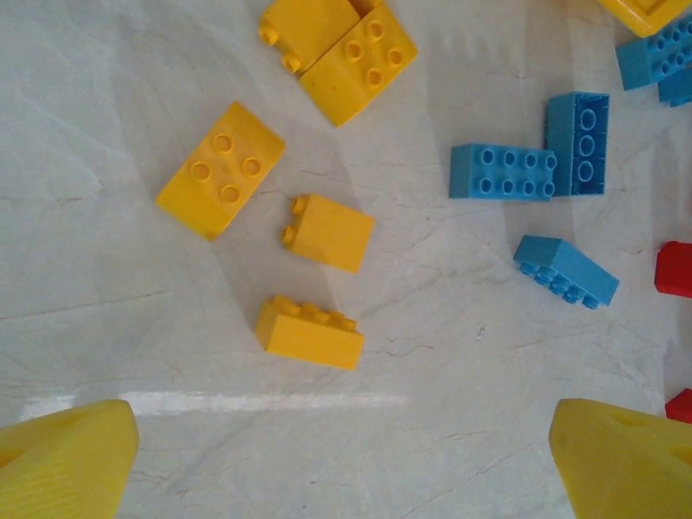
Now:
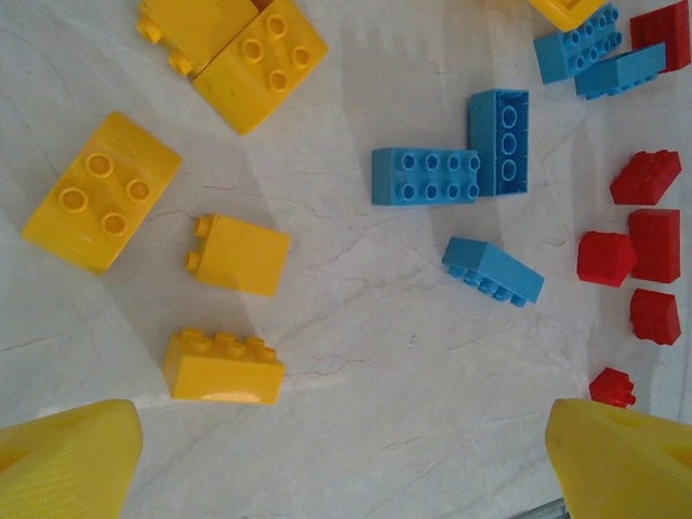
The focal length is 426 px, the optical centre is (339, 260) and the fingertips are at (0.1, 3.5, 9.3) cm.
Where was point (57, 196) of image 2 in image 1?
[189, 167]
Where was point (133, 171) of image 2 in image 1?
[248, 150]
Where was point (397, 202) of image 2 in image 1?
[474, 195]
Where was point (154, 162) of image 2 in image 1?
[265, 145]
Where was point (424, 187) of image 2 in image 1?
[501, 182]
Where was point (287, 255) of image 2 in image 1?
[370, 238]
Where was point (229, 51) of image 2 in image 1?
[333, 51]
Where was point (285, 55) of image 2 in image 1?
[381, 56]
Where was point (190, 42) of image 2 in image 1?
[301, 44]
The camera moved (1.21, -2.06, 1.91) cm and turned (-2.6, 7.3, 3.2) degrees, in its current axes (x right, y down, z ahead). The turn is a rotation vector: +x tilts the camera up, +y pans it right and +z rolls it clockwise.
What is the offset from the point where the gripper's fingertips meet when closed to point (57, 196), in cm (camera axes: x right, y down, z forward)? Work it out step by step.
Same point in image 1: (189, 167)
Lens distortion: small
With the camera's turn undone = (189, 167) rotated by (2.6, -7.3, -3.2) degrees = (117, 151)
Disparity in x = 117 - 57 = 60 px
Pixels from centre = 117 - 339 = -222 px
Depth = (focal length * move right - pixels from centre * move ahead) / disparity = (426 * 1.21 - (-222) * 1.91) / 60 = (515.46 - (-424.02)) / 60 = 939.48 / 60 = 15.7 cm
Right of the camera = (x - centre x) * depth / focal length = (57 - 339) * 15.7 / 426 = -10.4 cm
Down from the camera = (y - centre y) * depth / focal length = (196 - 260) * 15.7 / 426 = -2.4 cm
Offset = (right, down, depth) - fingertips = (-10.4, -2.4, 15.7) - (0.1, 3.5, 9.3) = (-10.5, -5.9, 6.4) cm
If I closed now, would that point be between the fingertips? no
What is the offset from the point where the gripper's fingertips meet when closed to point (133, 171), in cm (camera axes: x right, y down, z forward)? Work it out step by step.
Same point in image 1: (248, 150)
Lens distortion: small
With the camera's turn undone = (248, 150) rotated by (2.6, -7.3, -3.2) degrees = (181, 132)
Disparity in x = 181 - 133 = 48 px
Pixels from centre = 181 - 339 = -158 px
Depth = (focal length * move right - pixels from centre * move ahead) / disparity = (426 * 1.21 - (-158) * 1.91) / 48 = (515.46 - (-301.78)) / 48 = 817.24 / 48 = 17.0 cm
Right of the camera = (x - centre x) * depth / focal length = (133 - 339) * 17.0 / 426 = -8.2 cm
Down from the camera = (y - centre y) * depth / focal length = (171 - 260) * 17.0 / 426 = -3.6 cm
Offset = (right, down, depth) - fingertips = (-8.2, -3.6, 17.0) - (0.1, 3.5, 9.3) = (-8.3, -7.1, 7.7) cm
If I closed now, would that point be between the fingertips? no
